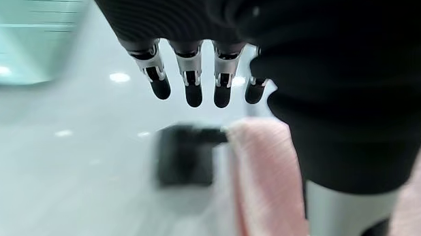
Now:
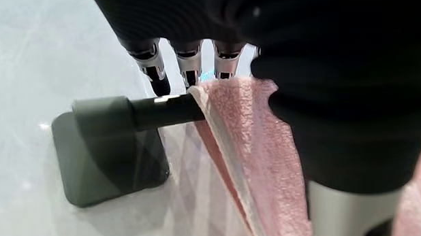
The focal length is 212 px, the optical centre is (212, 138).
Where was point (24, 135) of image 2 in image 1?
[132, 136]
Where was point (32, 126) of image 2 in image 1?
[138, 132]
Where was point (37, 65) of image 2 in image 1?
[150, 95]
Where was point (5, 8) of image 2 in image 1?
hidden
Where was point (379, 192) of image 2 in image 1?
on the gripper
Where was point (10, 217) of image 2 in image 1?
[111, 182]
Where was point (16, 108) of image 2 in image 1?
[133, 119]
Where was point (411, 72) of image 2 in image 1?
on the gripper
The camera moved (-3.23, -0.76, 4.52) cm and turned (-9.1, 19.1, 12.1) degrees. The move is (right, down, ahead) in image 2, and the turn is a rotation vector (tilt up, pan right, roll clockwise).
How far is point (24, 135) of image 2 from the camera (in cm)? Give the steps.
In image 1: (132, 136)
Lens distortion: small
Without the rotation = (132, 136) rotated by (9.1, -19.1, -12.1) degrees = (33, 127)
Disparity in x = 33 - 24 = 9 px, too small to triangulate
Depth: about 14.4 cm
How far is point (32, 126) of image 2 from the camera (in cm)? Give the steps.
In image 1: (138, 132)
Lens distortion: small
Without the rotation = (138, 132) rotated by (9.1, -19.1, -12.1) degrees = (40, 121)
Disparity in x = 40 - 32 = 8 px, too small to triangulate
Depth: about 14.7 cm
